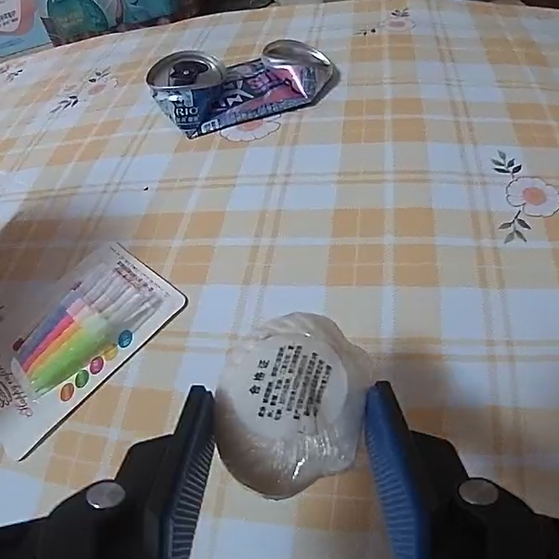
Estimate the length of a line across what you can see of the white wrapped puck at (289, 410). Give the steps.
Actual size ≈ 4.8 cm
Endpoints: (273, 499), (307, 313)
Size in pixels = sqrt((307 - 273)^2 + (499 - 313)^2) = 189 px
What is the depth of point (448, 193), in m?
0.248
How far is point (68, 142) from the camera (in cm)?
34.4
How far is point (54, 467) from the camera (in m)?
0.183
